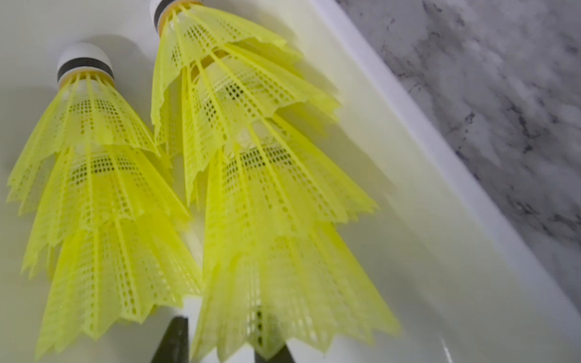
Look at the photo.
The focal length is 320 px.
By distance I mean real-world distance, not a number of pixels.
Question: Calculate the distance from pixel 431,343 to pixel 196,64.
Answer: approx. 13.7 cm

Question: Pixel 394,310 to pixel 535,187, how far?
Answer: approx. 7.4 cm

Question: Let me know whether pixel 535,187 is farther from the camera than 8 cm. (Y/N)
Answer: Y

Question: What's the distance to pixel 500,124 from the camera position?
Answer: approx. 15.9 cm

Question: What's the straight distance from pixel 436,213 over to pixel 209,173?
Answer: approx. 6.7 cm

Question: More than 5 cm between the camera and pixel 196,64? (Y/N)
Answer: Y

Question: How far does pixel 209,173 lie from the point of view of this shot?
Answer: approx. 10.5 cm

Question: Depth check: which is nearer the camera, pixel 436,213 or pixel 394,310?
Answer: pixel 436,213

